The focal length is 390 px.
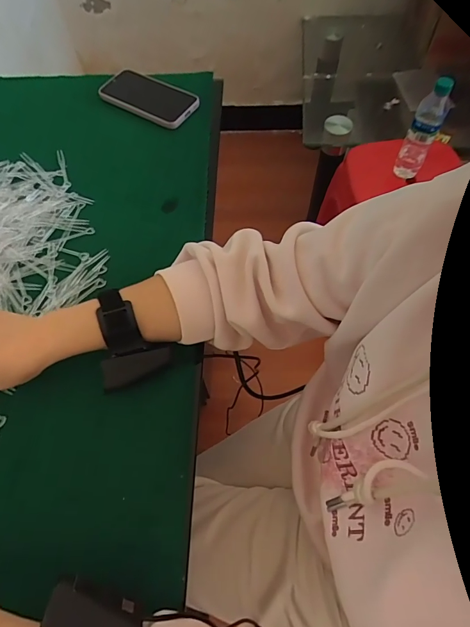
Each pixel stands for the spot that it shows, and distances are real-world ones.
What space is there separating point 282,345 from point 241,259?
0.357 ft

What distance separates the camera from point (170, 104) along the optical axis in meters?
0.665

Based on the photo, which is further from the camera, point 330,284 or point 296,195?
point 296,195

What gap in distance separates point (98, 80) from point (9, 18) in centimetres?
66.5

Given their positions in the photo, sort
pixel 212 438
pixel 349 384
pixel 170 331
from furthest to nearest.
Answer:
pixel 212 438 > pixel 170 331 > pixel 349 384

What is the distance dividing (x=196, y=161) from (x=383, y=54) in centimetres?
93.4

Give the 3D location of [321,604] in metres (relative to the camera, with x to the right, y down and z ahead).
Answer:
(0.100, 0.336, 0.455)

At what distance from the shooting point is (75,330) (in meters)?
0.381

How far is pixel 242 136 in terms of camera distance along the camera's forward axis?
1.605 m

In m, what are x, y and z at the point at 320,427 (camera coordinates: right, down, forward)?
(0.081, 0.108, 0.371)

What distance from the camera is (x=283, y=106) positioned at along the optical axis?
5.224 ft

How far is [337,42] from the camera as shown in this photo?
4.194 ft

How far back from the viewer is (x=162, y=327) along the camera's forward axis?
1.341 ft

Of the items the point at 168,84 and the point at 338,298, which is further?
the point at 168,84

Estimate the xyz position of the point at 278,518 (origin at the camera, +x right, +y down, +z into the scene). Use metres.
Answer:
(0.059, 0.276, 0.528)

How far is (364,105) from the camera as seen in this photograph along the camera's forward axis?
4.263 feet

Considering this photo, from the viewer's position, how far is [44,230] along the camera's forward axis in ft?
1.677

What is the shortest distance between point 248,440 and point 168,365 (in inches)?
11.55

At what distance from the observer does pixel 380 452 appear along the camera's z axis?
12.54 inches

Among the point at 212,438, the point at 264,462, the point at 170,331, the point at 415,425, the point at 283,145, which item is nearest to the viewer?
the point at 415,425

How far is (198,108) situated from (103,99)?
0.158 m

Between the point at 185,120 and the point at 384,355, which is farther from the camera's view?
the point at 185,120

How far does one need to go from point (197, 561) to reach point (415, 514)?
12.82 inches
